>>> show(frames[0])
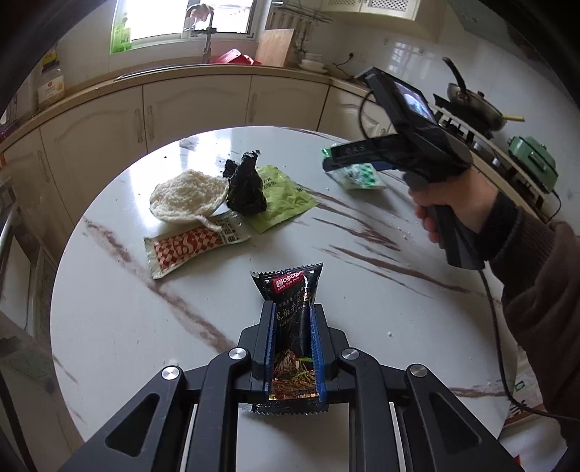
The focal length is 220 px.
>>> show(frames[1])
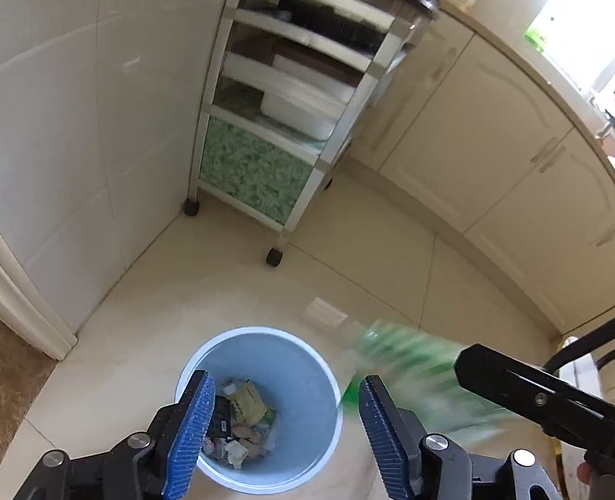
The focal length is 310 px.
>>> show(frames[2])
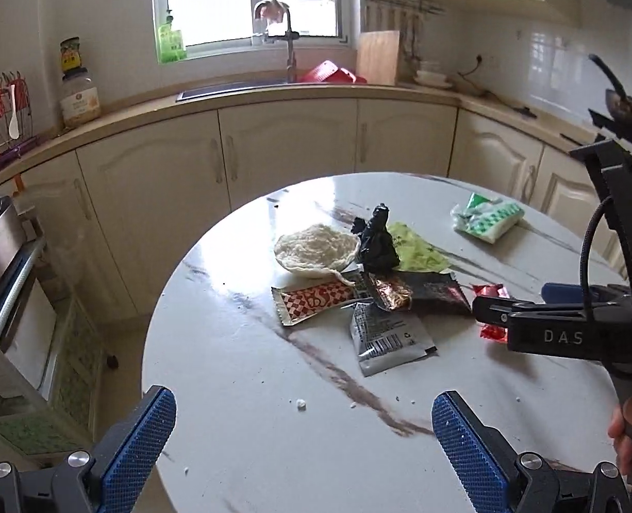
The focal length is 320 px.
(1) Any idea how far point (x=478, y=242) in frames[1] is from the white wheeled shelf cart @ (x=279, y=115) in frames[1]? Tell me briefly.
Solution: Just about 94.6 centimeters.
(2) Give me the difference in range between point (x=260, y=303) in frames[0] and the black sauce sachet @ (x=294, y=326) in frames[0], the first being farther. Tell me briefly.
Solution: Looks like 4.3 centimeters.
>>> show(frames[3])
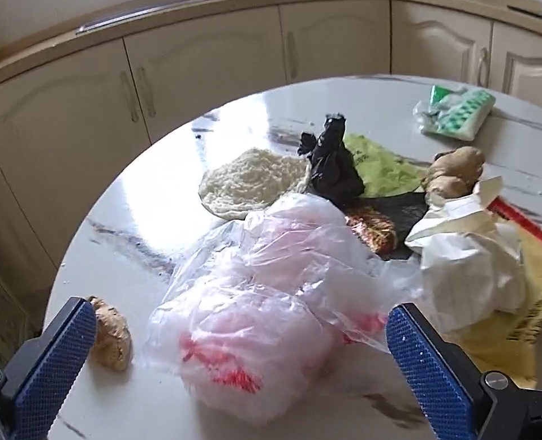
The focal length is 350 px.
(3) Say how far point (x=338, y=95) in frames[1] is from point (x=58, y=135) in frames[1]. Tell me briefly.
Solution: Around 46.4 centimeters, point to point.
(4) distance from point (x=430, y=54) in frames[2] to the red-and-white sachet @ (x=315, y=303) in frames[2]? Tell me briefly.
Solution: Somewhere around 167.6 centimeters.
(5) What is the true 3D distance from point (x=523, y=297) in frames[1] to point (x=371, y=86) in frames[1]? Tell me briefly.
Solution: Straight line: 122.8 centimeters.
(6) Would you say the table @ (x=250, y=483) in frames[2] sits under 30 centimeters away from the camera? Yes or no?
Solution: yes
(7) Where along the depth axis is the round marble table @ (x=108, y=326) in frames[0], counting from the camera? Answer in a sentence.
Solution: The depth is 11.8 centimeters.
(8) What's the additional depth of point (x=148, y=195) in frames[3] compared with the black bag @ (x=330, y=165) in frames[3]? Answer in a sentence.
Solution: Point (x=148, y=195) in frames[3] is farther by 4.2 centimeters.
